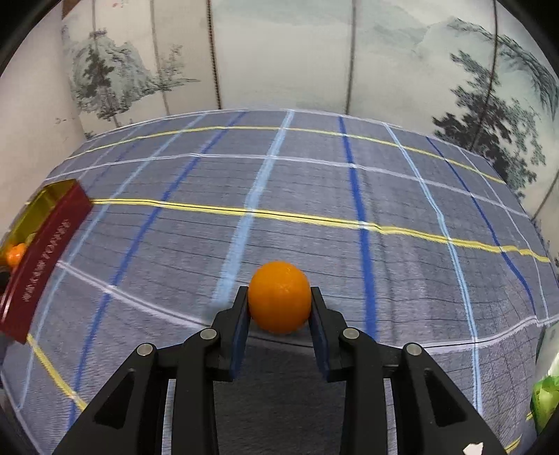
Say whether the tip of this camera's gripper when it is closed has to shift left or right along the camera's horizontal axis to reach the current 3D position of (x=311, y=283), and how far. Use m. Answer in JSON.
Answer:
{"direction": "right", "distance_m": 0.023}

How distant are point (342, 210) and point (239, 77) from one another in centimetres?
74.0

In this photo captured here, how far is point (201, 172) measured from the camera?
0.249 metres

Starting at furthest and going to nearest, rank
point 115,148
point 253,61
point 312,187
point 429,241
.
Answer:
1. point 253,61
2. point 115,148
3. point 312,187
4. point 429,241

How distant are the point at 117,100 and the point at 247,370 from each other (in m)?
1.603

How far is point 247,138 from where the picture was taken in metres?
0.311

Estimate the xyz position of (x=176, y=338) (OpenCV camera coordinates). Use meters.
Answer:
(-0.068, 0.068, 0.122)

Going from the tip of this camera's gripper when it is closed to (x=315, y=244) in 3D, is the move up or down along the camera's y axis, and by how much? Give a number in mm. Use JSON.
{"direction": "up", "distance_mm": 30}

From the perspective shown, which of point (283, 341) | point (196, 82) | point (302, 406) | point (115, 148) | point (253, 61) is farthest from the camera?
point (196, 82)

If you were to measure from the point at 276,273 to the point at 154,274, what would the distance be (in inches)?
4.51

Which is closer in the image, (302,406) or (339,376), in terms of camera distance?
(339,376)

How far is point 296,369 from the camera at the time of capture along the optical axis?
0.110 metres

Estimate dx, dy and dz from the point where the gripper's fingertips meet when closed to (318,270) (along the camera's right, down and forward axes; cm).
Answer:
(3.0, -1.2, 2.6)

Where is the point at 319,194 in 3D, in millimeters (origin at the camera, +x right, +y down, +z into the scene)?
(44, -44, 213)

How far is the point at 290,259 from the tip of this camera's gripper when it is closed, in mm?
40

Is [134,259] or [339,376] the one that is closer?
[339,376]

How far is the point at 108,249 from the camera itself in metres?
0.173

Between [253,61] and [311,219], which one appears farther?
[253,61]

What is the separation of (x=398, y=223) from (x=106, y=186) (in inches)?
15.93

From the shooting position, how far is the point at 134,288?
0.477ft

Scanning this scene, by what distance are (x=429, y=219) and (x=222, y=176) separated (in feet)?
0.784

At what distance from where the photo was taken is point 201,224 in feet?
0.623

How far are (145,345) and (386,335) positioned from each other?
0.137 meters

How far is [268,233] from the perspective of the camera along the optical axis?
180 millimetres

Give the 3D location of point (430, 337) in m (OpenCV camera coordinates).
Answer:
(0.110, 0.071, 0.112)

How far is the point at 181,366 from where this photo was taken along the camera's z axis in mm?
56

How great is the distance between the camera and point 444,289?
0.135 meters
